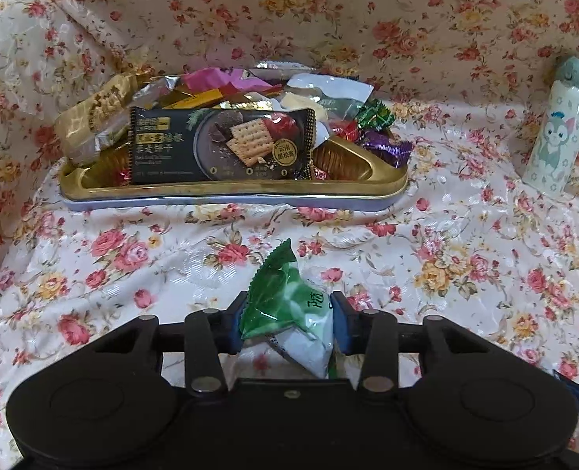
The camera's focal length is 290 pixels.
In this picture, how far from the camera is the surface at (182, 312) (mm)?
Somewhere near 166mm.
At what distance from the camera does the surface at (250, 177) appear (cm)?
19.5cm, roughly.
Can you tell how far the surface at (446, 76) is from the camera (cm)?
The surface at (446, 76) sits about 28.6cm away.
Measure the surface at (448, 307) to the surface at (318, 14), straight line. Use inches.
They're about 11.5in apart.
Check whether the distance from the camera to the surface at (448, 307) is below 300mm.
yes
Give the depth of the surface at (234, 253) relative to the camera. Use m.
0.194m or so.
